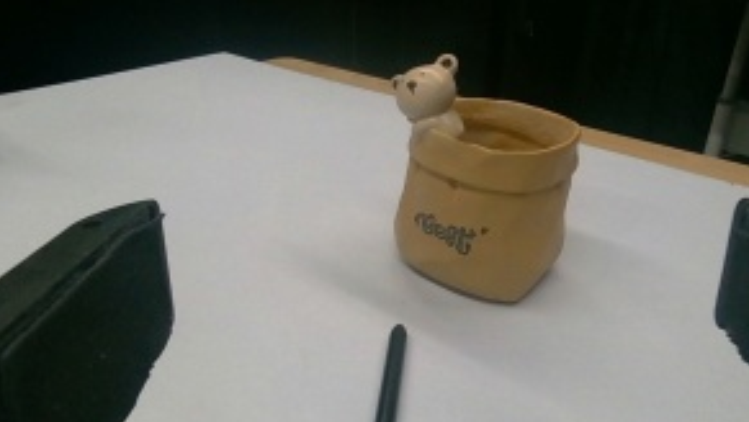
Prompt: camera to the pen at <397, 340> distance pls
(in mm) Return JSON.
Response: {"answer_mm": 234}

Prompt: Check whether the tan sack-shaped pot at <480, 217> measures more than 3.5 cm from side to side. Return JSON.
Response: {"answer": true}

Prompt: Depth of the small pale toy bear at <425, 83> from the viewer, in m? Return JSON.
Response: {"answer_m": 0.246}

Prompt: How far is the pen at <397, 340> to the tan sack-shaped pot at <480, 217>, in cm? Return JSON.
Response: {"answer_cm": 6.4}

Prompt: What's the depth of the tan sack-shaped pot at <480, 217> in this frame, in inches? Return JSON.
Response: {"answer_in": 9.7}

